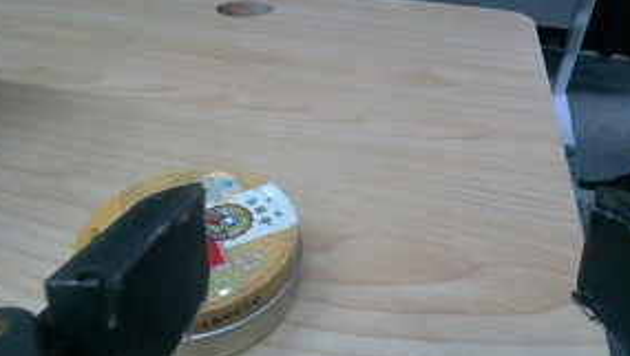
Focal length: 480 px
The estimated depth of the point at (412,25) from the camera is 15in.
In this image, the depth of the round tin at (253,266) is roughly 6in.
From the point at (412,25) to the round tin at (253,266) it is 12in.
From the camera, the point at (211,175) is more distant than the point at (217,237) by 1in.
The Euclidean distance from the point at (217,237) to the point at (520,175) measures 6in.
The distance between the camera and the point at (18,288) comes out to 7in.
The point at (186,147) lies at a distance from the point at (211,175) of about 3in.
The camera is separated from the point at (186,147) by 9in.
